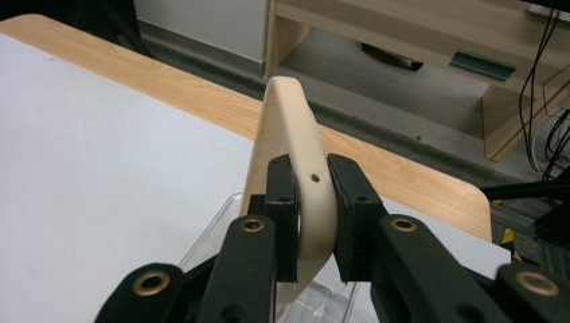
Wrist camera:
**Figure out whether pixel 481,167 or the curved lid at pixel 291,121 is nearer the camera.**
The curved lid at pixel 291,121.

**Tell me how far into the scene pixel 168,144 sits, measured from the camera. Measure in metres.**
~0.327 m.

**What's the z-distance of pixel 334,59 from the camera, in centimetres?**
~178.5 cm.

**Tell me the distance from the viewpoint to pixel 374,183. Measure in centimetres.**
~34.8 cm.

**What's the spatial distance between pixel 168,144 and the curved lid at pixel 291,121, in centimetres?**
~24.5 cm.

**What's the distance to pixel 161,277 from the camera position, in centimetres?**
~5.9 cm.

